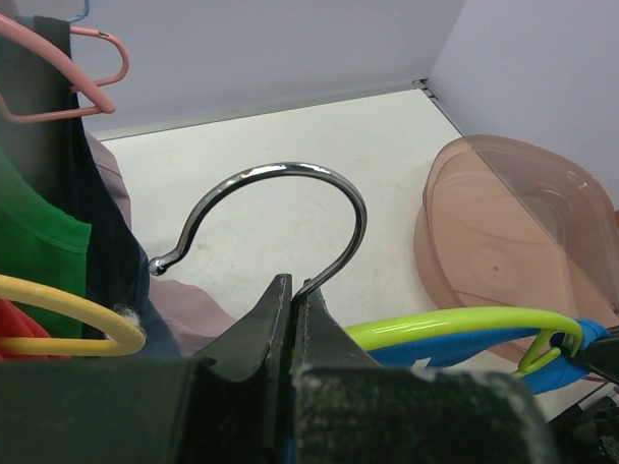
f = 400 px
the spot at pixel (x=212, y=89) distance to camera: 77 centimetres
the spot at pixel (x=542, y=115) depth: 78 centimetres
farther from viewpoint the spot at pixel (x=605, y=375) vs the spot at pixel (x=584, y=300): the spot at pixel (x=584, y=300)
3D dist the spot at pixel (x=544, y=177) to the spot at pixel (x=542, y=115): 13 centimetres
measured distance the spot at pixel (x=212, y=89) to the spot at pixel (x=563, y=293): 74 centimetres
the spot at pixel (x=192, y=82) depth: 74 centimetres
